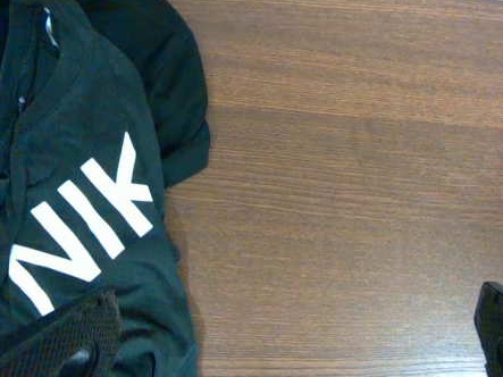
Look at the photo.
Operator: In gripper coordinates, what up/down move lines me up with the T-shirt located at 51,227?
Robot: down 4.7 in
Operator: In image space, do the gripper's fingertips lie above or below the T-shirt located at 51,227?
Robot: below
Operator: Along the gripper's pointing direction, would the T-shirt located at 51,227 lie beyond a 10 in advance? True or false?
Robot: false
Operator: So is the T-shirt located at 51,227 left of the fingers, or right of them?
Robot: left
